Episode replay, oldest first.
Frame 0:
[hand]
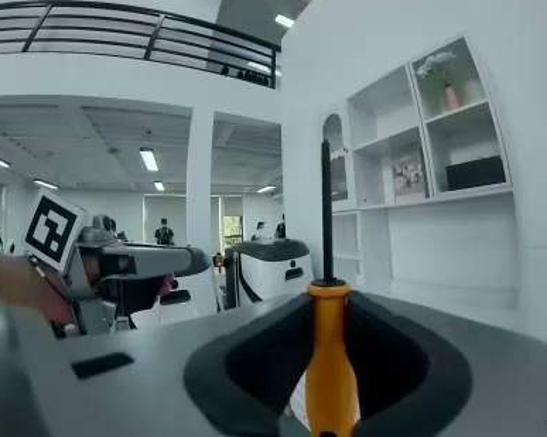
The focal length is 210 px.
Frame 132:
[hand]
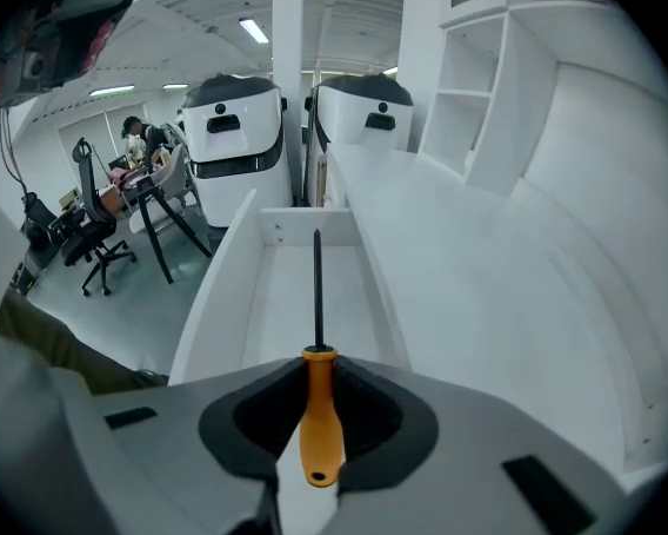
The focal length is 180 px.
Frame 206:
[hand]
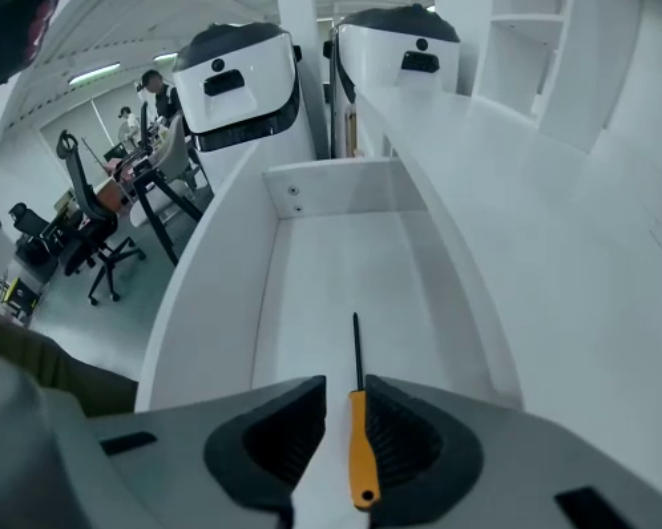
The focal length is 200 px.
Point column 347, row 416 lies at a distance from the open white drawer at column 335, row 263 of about 0.6 feet.
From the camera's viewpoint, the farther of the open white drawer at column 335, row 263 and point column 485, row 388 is the open white drawer at column 335, row 263.
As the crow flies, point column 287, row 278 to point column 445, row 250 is 0.7 feet.
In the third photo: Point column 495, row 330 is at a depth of 0.2 feet.
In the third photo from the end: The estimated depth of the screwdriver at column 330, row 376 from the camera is 0.3 feet.
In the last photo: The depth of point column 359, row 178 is 0.9 feet.
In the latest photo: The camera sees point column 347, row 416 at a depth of 0.5 feet.
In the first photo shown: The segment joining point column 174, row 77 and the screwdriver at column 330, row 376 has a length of 8.2 feet.
